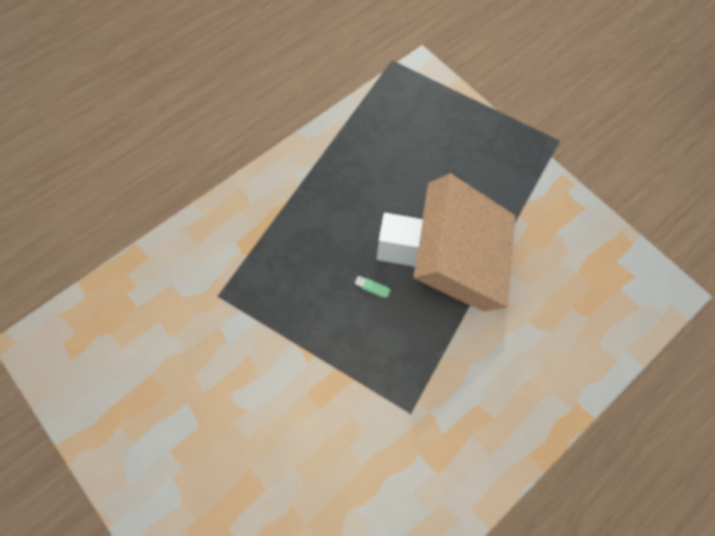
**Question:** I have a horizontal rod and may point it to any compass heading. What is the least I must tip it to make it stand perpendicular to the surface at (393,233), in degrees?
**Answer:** 89 deg

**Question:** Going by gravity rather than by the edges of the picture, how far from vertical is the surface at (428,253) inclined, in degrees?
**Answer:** 37 deg

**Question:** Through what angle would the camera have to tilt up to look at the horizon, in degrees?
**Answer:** 68 deg

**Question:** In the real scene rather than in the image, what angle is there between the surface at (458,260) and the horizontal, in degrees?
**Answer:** 37 deg

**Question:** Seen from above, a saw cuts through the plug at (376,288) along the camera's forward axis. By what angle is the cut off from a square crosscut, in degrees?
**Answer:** 24 deg

